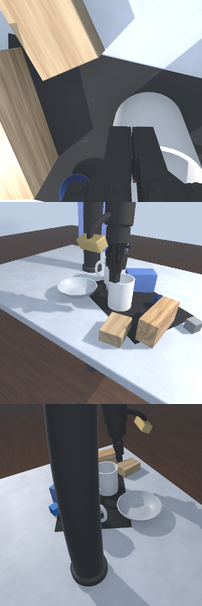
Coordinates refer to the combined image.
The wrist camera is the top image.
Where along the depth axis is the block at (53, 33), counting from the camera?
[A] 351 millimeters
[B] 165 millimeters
B
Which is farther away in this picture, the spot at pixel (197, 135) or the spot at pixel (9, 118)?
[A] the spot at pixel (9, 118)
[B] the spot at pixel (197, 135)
B
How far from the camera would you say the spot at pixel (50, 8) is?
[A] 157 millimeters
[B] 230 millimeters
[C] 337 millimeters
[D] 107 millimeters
A
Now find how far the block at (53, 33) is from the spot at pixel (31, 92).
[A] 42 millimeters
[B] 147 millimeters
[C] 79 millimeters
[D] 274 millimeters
C
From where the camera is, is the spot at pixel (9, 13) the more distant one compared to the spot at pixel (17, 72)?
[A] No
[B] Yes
A
